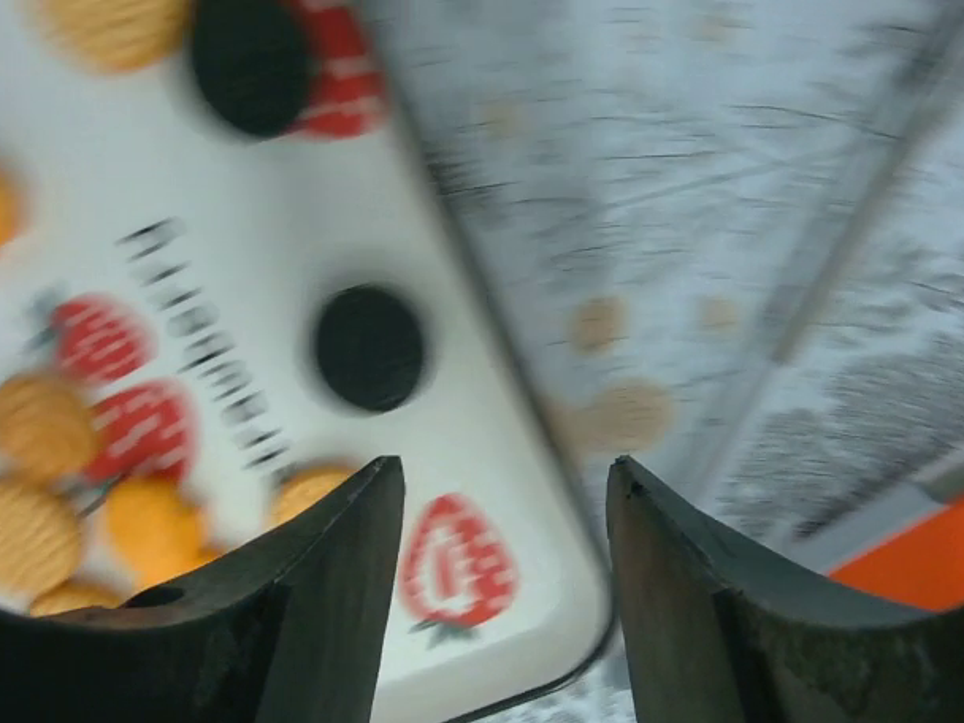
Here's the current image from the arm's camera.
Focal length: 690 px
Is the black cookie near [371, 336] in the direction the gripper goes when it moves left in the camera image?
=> yes
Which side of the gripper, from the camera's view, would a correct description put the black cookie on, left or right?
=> left
